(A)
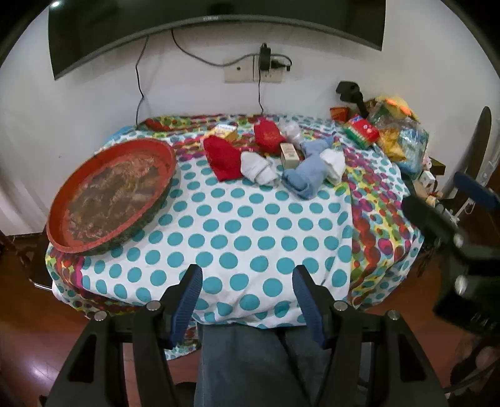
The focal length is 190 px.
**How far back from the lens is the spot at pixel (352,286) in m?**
In this image, the depth of the spot at pixel (352,286) is roughly 0.255 metres.

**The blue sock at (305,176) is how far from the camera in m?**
Along the camera's viewing axis, the blue sock at (305,176) is 0.311 metres out.

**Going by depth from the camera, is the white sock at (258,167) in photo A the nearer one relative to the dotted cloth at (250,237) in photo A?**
No.

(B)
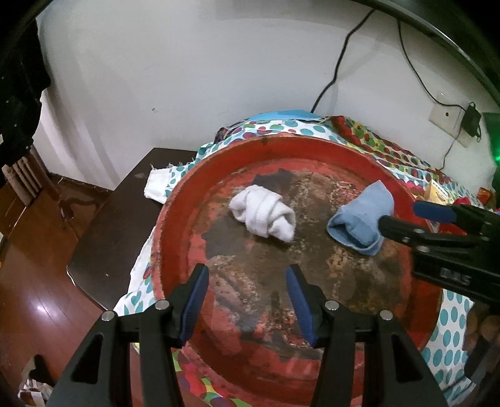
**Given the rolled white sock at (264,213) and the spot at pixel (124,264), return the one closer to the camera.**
Of the rolled white sock at (264,213) and the spot at pixel (124,264), nearest the camera position is the rolled white sock at (264,213).

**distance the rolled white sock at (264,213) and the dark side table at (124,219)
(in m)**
The rolled white sock at (264,213) and the dark side table at (124,219) sit about 0.384 metres from each other.

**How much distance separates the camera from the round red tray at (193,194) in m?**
The z-distance from the camera to the round red tray at (193,194) is 0.219 metres.

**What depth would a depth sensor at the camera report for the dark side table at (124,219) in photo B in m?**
The estimated depth of the dark side table at (124,219) in photo B from the camera is 0.398 metres.

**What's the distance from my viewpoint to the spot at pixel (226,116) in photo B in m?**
The picture puts the spot at pixel (226,116) in photo B at a depth of 0.441 metres.

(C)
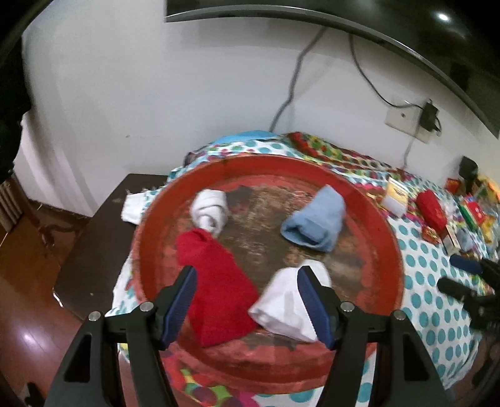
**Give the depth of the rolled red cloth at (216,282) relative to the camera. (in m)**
The rolled red cloth at (216,282) has a depth from the camera of 0.151 metres.

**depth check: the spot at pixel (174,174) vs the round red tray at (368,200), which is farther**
From the camera's viewpoint, the farther of the spot at pixel (174,174) and the round red tray at (368,200) is the spot at pixel (174,174).

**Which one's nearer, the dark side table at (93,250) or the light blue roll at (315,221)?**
Of the dark side table at (93,250) and the light blue roll at (315,221), nearest the camera position is the light blue roll.

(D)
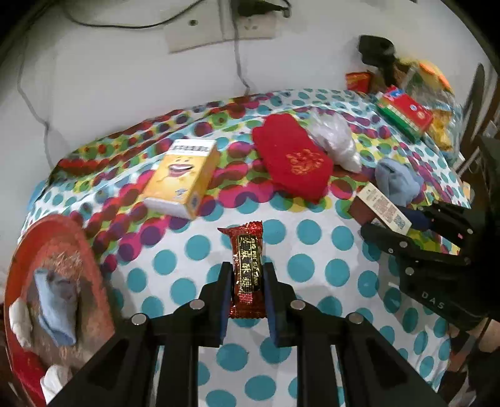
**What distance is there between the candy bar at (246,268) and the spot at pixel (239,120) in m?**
A straight line from the candy bar at (246,268) to the spot at pixel (239,120) would be 0.227 metres long.

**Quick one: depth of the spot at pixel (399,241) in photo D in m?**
The camera is separated from the spot at pixel (399,241) in photo D by 0.115 metres.

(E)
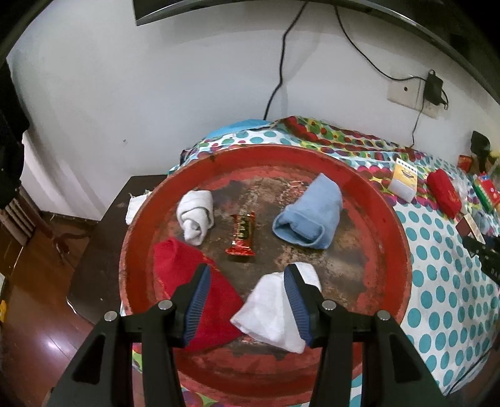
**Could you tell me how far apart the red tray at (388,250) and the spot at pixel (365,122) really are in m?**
Straight-line distance, the red tray at (388,250) to the spot at pixel (365,122): 0.331 metres.

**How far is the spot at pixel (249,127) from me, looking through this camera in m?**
The distance between the lens and the spot at pixel (249,127) is 0.350 metres.

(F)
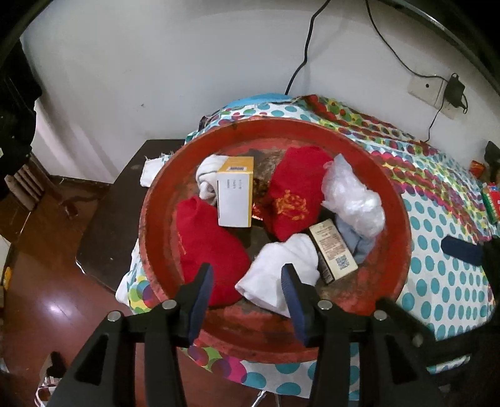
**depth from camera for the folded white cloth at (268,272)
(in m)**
As far as I can tell, the folded white cloth at (268,272) is 0.150 metres from the camera.

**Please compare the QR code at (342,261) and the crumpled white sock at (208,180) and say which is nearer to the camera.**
In the depth comparison of the QR code at (342,261) and the crumpled white sock at (208,180), the closer one is the QR code.

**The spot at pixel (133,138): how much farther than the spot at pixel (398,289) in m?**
Depth-wise, the spot at pixel (133,138) exceeds the spot at pixel (398,289) by 0.489 metres.

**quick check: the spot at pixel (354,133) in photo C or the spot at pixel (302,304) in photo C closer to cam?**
Between the spot at pixel (354,133) in photo C and the spot at pixel (302,304) in photo C, the one more in the foreground is the spot at pixel (302,304) in photo C.

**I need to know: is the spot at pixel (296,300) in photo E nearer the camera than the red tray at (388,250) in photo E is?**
Yes.

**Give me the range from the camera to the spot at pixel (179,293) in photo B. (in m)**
The depth of the spot at pixel (179,293) in photo B is 0.084 metres.

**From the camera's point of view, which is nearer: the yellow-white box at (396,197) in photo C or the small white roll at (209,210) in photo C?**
Measured from the camera, the closer of the yellow-white box at (396,197) in photo C and the small white roll at (209,210) in photo C is the small white roll.

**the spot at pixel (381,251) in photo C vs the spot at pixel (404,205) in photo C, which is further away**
Comparing the spot at pixel (404,205) in photo C and the spot at pixel (381,251) in photo C, the more distant object is the spot at pixel (404,205) in photo C.

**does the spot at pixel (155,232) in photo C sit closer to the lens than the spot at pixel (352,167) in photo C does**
Yes.

